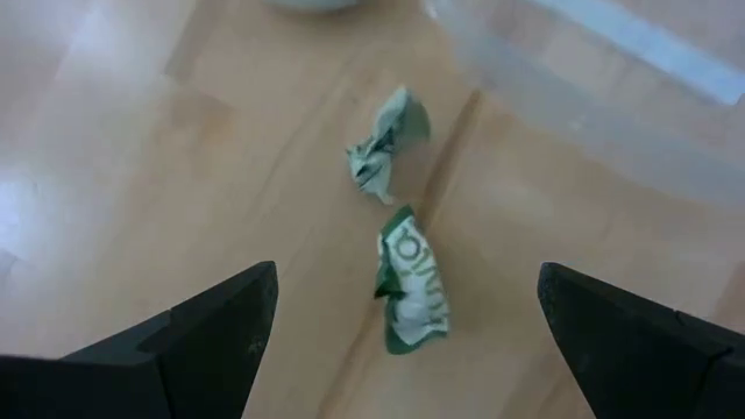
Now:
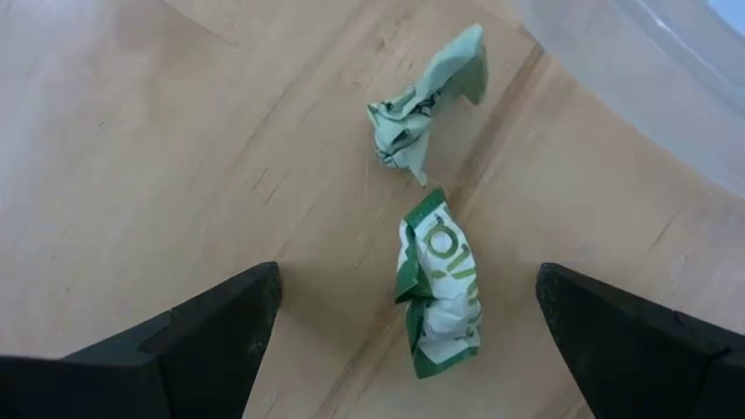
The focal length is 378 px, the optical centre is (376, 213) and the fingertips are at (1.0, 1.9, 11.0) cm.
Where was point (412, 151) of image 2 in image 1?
[377, 180]
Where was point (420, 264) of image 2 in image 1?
[392, 266]
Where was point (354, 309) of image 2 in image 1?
[348, 306]
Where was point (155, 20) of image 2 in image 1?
[196, 106]
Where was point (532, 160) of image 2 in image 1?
[481, 178]
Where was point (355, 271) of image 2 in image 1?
[347, 276]
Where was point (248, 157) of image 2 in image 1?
[264, 197]
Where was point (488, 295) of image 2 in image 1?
[458, 287]
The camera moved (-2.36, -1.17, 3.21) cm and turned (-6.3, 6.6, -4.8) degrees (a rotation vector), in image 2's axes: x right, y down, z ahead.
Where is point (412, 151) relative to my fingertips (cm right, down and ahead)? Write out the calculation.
In image 1: (377, 180)
Lens distortion: small
With the camera's turn undone = (377, 180) rotated by (6.3, -6.6, 4.8) degrees = (338, 136)
Parallax in x = 338 - 412 = -74 px
Pixels from centre = 338 - 376 = -38 px
Depth = (focal length × move right - pixels from centre × move ahead) / parallax = (378 × (-2.36) - (-38) × 3.21) / (-74) = (-892.08 - (-121.98)) / (-74) = -770.1 / (-74) = 10.4 cm
Right of the camera = (x - centre x) × depth / focal length = (412 - 376) × 10.4 / 378 = 1.0 cm
Down from the camera = (y - centre y) × depth / focal length = (151 - 213) × 10.4 / 378 = -1.7 cm
Offset = (right, down, depth) - fingertips = (1.0, -1.7, 10.4) - (1.0, 1.9, 11.0) = (0.0, -3.6, -0.6) cm
Between the fingers? no
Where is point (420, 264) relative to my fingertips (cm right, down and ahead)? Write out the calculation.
In image 1: (392, 266)
Lens distortion: small
With the camera's turn undone = (392, 266) rotated by (6.3, -6.6, 4.8) degrees = (346, 223)
Parallax in x = 346 - 420 = -74 px
Pixels from centre = 346 - 376 = -30 px
Depth = (focal length × move right - pixels from centre × move ahead) / parallax = (378 × (-2.36) - (-30) × 3.21) / (-74) = (-892.08 - (-96.3)) / (-74) = -795.78 / (-74) = 10.8 cm
Right of the camera = (x - centre x) × depth / focal length = (420 - 376) × 10.8 / 378 = 1.3 cm
Down from the camera = (y - centre y) × depth / focal length = (264 - 213) × 10.8 / 378 = 1.5 cm
Offset = (right, down, depth) - fingertips = (1.3, 1.5, 10.8) - (1.0, 1.9, 11.0) = (0.3, -0.4, -0.2) cm
Between the fingers? yes
